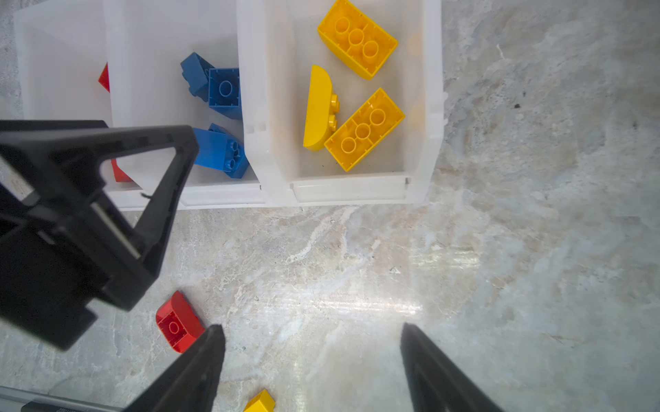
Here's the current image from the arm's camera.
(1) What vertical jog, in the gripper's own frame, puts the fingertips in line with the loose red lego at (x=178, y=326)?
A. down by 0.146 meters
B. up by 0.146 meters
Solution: A
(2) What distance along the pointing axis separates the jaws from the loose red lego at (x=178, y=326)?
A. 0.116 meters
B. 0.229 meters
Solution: A
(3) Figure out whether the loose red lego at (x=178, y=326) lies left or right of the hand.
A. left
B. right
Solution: A
